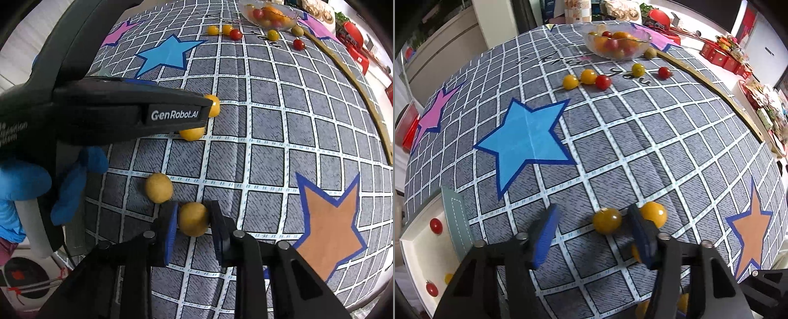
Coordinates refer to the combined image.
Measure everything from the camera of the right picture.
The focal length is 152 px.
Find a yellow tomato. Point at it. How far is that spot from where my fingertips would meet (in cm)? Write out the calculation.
Where the fingertips would meet: at (592, 206), depth ~ 13.1 cm
Yellow tomato: at (606, 220), depth ~ 10.6 cm
Ahead = object depth - fingertip depth = 10.6 - 13.1 = -2.5 cm
Right of the fingertips ~ 1.0 cm
Down from the fingertips ~ 0.4 cm
Total distance = sqrt(ahead**2 + right**2 + down**2) = sqrt((-2.5)**2 + 1.0**2 + 0.4**2) = 2.7 cm
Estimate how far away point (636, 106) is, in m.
0.167
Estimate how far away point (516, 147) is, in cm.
14.8
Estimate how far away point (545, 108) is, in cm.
16.8
